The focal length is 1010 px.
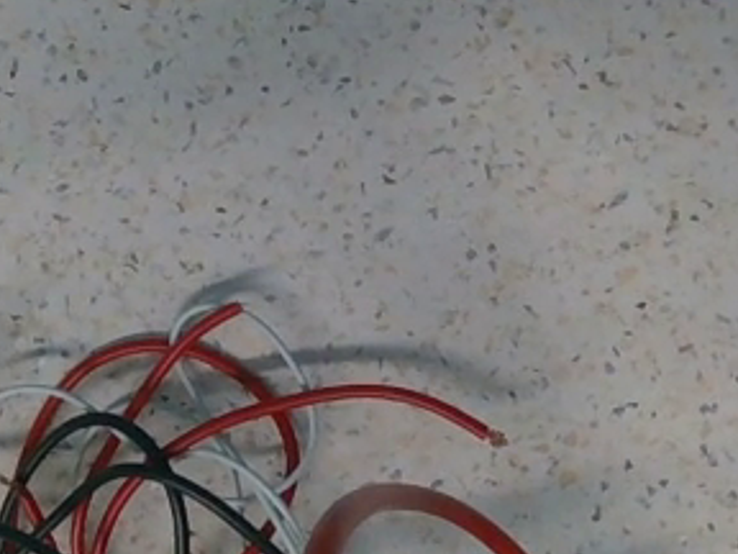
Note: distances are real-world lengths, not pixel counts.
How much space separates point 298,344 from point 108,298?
0.048 m

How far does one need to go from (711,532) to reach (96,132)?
0.170m

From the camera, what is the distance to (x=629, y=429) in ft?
0.751

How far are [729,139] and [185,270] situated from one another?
12.7 cm

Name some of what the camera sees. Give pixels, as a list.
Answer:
- red strand [395, 496]

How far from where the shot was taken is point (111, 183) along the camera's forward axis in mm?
241

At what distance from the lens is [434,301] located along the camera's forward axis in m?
0.233

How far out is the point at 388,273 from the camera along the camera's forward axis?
23.4 cm

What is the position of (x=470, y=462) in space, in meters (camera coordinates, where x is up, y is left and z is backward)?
(-0.043, -0.023, -0.232)

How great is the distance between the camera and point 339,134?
0.235 m

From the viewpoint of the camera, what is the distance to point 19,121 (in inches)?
9.57

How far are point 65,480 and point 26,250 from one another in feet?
0.190

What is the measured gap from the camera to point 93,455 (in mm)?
241

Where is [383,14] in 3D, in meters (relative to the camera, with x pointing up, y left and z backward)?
(0.061, -0.003, -0.235)

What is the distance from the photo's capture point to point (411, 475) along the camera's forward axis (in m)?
0.234
